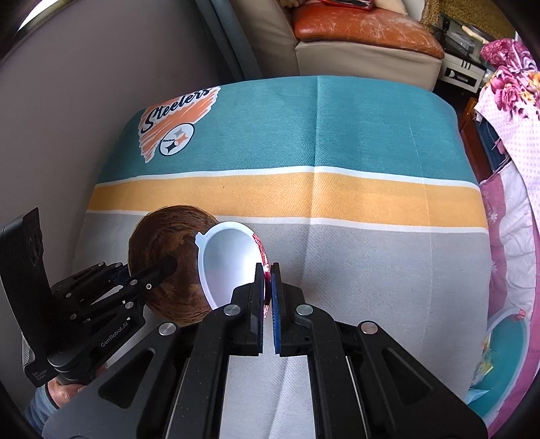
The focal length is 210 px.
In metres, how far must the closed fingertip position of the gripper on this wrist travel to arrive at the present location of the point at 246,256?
0.02

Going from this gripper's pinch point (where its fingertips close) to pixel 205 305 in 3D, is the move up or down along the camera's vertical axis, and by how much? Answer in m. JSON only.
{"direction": "down", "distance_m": 0.041}

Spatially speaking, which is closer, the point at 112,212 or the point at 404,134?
the point at 404,134

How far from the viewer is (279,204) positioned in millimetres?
189

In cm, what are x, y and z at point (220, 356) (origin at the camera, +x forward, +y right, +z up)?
(5.3, -1.4, -4.3)

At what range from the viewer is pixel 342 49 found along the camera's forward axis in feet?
1.82

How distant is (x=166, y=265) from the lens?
0.17 metres

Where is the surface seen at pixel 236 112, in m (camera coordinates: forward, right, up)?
(0.251, -0.041, 0.141)

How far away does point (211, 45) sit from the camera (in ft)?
1.96

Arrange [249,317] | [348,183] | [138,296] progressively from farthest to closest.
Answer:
[348,183], [138,296], [249,317]

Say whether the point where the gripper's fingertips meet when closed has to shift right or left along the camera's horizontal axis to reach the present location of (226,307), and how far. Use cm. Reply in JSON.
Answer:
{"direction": "left", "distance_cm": 1.8}

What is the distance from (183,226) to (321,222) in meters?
0.13

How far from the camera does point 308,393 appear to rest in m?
0.12

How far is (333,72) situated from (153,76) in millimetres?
676

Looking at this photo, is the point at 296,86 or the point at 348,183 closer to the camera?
the point at 348,183

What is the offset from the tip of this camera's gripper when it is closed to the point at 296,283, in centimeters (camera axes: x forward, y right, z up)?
(3.4, 2.4, -1.7)

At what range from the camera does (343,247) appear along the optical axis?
16.3cm

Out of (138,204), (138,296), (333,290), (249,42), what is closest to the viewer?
(138,296)

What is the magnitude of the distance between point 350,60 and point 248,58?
39.9 centimetres

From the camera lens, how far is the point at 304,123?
0.705 ft

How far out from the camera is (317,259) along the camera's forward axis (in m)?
0.17

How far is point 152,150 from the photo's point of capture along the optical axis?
0.883 ft

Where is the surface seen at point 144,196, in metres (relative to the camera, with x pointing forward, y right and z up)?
(0.242, -0.162, 0.029)

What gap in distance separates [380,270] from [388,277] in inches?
0.40

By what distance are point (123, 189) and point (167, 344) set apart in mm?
290

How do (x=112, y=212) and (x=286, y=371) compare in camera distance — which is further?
(x=112, y=212)

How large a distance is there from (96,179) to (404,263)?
54.5 cm
